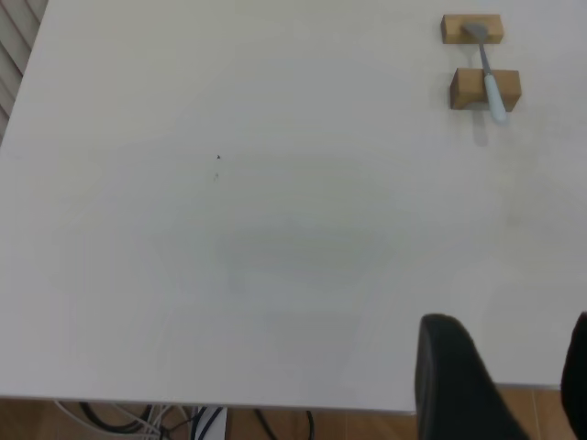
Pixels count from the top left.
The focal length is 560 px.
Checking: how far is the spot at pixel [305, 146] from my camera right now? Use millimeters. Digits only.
563
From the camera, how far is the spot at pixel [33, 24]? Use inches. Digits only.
26.1
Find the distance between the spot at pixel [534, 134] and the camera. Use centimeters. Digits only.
56.2
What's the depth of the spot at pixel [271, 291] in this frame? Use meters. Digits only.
0.497
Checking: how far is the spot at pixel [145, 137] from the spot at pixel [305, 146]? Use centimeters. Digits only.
16.3
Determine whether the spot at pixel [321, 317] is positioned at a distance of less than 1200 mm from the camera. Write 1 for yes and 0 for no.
1
